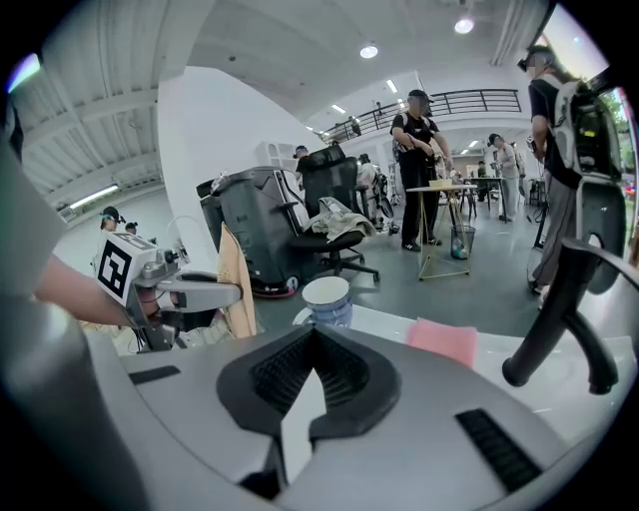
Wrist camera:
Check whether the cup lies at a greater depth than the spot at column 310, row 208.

no

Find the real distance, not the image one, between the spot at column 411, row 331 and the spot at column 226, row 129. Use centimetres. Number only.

312.8

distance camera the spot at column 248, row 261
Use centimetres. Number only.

118.9

